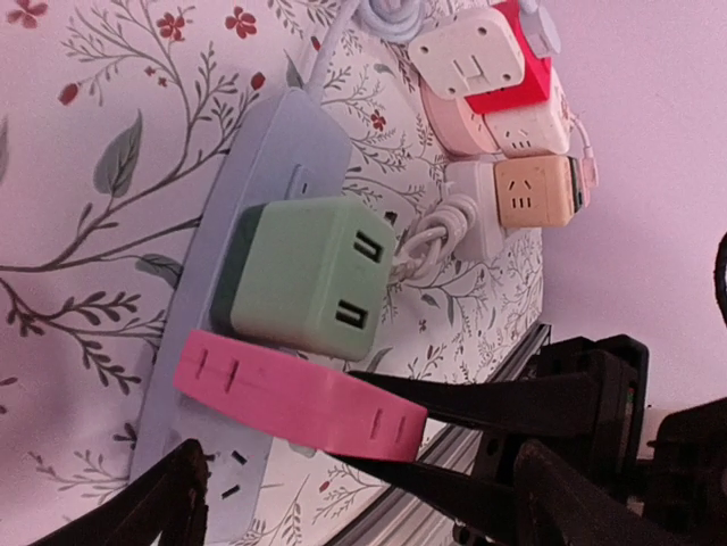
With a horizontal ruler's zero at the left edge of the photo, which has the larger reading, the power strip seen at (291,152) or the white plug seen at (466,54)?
the white plug
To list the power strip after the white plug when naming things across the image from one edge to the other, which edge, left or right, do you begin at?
right
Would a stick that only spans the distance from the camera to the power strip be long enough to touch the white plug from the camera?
no
